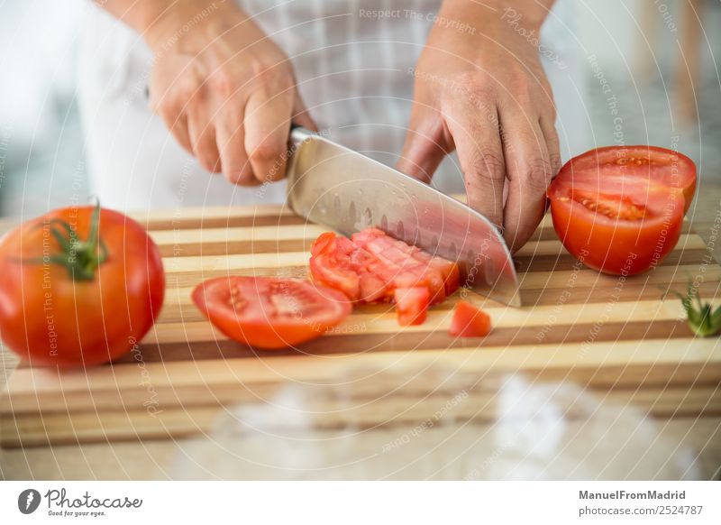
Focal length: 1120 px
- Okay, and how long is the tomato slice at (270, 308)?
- Probably 86 mm.
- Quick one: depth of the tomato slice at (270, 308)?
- Depth: 610 mm.
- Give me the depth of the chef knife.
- It's roughly 652 mm from the lens.
